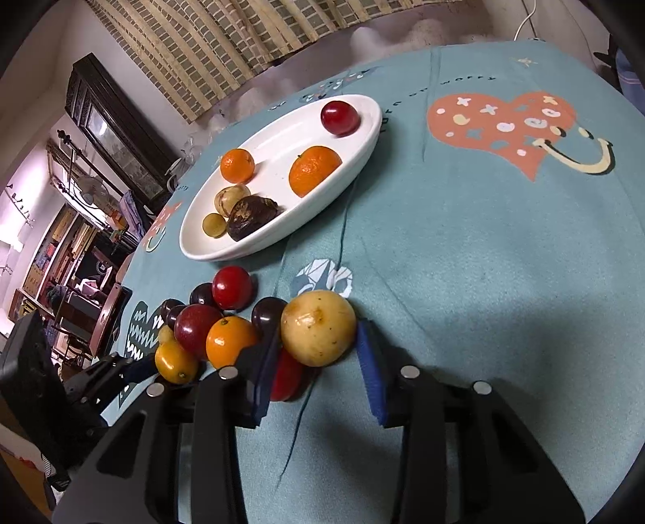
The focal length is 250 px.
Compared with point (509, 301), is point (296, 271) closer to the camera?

No

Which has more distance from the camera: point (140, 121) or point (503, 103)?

point (140, 121)

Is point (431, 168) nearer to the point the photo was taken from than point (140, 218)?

Yes

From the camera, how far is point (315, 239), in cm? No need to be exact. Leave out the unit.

18

